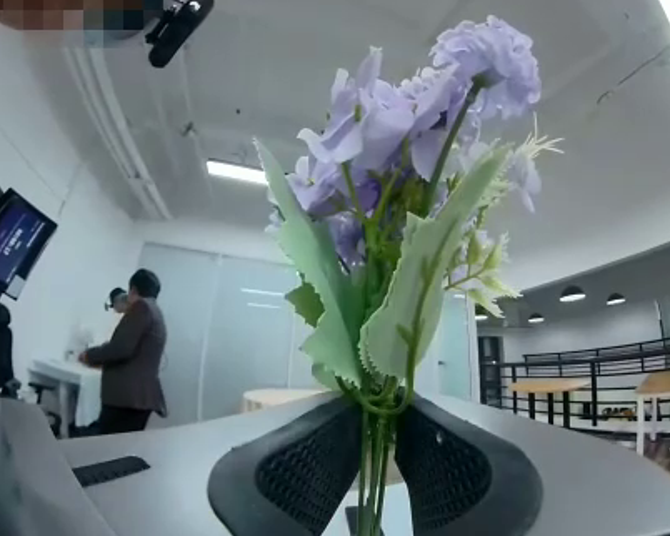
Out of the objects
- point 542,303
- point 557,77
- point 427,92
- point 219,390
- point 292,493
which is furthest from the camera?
point 542,303

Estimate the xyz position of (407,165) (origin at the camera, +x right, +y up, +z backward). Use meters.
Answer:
(0.028, 0.041, -0.093)

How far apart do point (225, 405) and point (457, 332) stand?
12.078 ft

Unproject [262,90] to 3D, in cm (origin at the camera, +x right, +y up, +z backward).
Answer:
(-84.3, 189.8, -242.3)

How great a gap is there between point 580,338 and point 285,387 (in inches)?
183.94

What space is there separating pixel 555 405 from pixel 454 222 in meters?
3.758

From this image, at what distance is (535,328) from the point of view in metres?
3.735

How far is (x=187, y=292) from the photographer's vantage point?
3131 mm

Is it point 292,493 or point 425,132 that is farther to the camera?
point 425,132

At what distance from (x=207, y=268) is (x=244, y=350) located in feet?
3.858

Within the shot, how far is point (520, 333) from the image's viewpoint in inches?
155.53

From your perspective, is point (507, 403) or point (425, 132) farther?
point (507, 403)

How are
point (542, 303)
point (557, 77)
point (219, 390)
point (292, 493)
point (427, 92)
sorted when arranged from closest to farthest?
point (292, 493)
point (427, 92)
point (557, 77)
point (219, 390)
point (542, 303)

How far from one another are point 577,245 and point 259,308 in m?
4.242

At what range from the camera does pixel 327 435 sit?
0.077 meters

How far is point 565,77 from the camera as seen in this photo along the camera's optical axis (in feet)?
4.912

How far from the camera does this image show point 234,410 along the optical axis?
279.8 cm

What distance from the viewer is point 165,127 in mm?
2610

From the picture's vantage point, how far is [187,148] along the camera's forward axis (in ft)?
9.556

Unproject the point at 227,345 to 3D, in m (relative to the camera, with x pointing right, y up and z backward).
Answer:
(-1.361, -0.953, -3.049)

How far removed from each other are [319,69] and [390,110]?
284.8 centimetres

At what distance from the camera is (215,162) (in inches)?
93.84

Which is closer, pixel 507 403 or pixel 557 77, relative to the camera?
pixel 557 77
